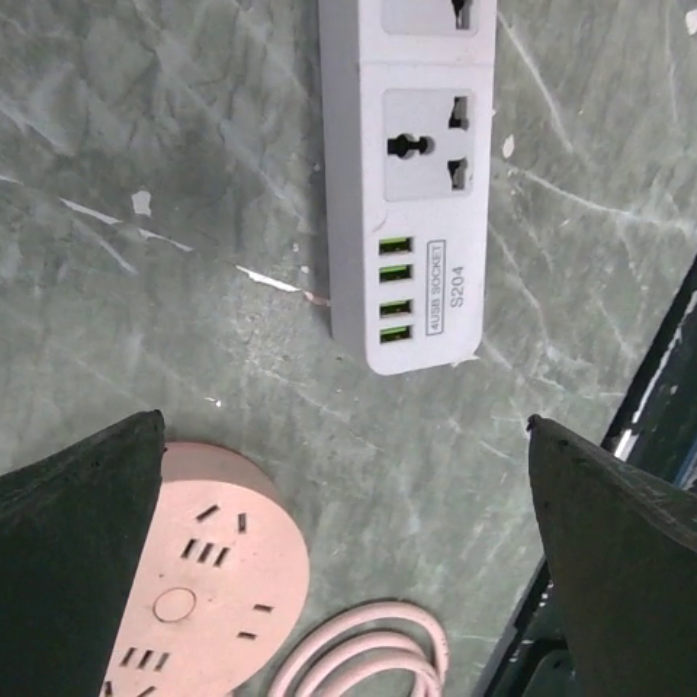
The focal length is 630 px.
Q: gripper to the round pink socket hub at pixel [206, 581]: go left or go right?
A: Left.
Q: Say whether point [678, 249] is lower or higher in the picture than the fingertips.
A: Higher.
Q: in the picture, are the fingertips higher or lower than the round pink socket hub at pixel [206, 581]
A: Higher.
